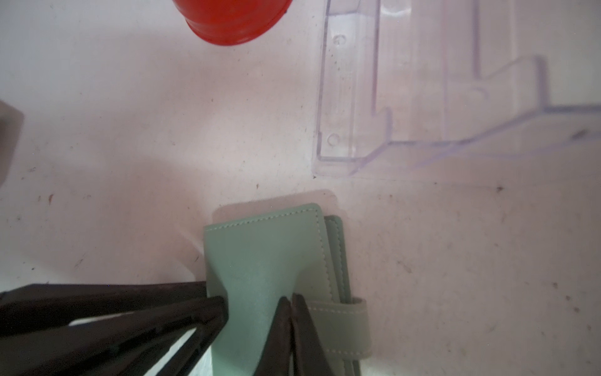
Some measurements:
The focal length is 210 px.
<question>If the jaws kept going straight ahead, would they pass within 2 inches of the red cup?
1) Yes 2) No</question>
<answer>2</answer>
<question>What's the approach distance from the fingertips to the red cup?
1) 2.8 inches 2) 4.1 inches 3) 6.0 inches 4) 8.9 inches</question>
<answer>2</answer>
